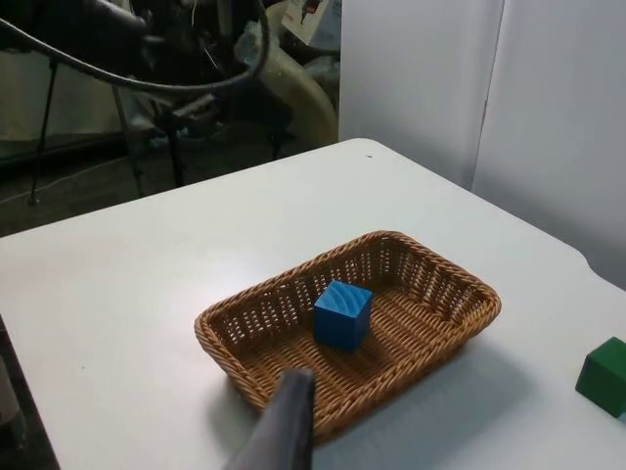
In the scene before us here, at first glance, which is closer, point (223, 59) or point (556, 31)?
point (223, 59)

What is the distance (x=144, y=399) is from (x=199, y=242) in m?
0.293

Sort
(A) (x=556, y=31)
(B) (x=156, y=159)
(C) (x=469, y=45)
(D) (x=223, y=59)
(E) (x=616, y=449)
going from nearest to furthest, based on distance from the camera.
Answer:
(D) (x=223, y=59), (E) (x=616, y=449), (A) (x=556, y=31), (C) (x=469, y=45), (B) (x=156, y=159)

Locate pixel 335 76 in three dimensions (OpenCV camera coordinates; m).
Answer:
(0.081, -0.588, 2.006)

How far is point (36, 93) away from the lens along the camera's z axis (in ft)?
8.025

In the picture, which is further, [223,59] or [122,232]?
[122,232]

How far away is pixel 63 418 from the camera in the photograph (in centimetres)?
59.2

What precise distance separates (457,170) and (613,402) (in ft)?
1.887

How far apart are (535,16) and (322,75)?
118.8 cm

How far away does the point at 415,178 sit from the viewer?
103.9cm

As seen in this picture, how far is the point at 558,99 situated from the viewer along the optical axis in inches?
34.18

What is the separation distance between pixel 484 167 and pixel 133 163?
1873 mm

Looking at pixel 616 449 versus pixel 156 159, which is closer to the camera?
pixel 616 449

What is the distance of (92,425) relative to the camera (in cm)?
58.5

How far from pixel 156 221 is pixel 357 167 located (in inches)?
14.62

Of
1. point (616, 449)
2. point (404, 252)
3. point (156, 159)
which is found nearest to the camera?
point (616, 449)

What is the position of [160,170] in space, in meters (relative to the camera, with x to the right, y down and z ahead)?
(-0.692, -0.372, 2.741)

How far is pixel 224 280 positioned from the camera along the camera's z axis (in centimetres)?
78.3

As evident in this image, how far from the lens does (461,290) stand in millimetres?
686

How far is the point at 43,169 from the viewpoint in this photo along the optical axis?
2.653m

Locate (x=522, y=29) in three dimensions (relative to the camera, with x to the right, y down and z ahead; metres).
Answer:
(0.308, -0.325, 0.879)

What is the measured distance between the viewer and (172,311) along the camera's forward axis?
0.729 m

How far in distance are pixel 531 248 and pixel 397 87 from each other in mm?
456
